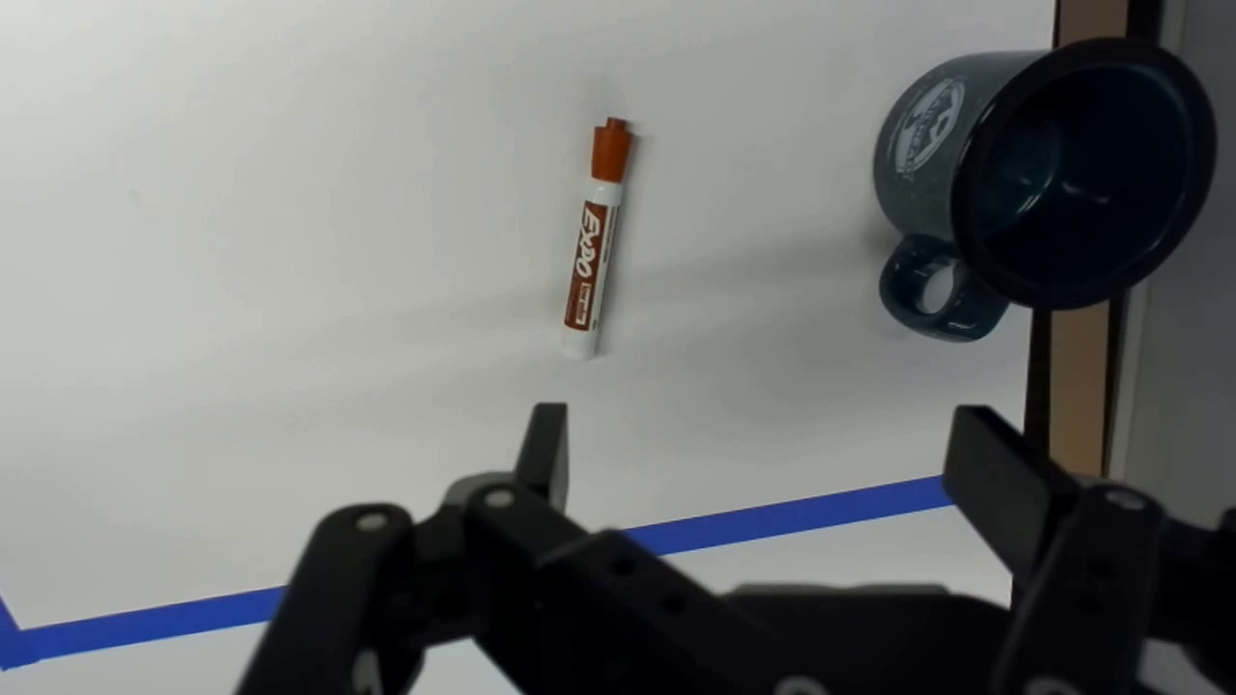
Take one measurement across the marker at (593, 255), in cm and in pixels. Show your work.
Actual span ≈ 12.2 cm
Opposite edges: (577, 357), (616, 119)
Span in pixels = sqrt((616 - 577)^2 + (357 - 119)^2) = 241 px
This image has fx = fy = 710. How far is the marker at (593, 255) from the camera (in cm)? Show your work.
Distance from the camera = focal length * actual span / span in pixels = 710 * 12.2 / 241 = 35.9 cm
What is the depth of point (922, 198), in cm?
29.9
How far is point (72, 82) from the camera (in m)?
0.315
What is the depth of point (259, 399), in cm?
37.6
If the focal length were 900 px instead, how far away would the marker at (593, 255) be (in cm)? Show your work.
Distance from the camera = focal length * actual span / span in pixels = 900 * 12.2 / 241 = 45.6 cm
